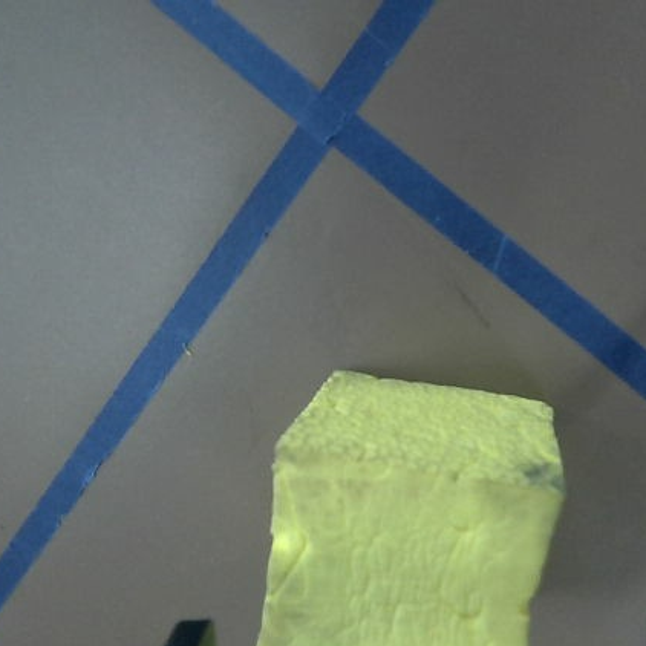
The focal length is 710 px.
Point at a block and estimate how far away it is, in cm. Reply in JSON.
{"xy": [409, 568], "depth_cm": 14.3}
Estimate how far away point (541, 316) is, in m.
0.183
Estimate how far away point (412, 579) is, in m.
0.143
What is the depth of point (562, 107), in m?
0.169
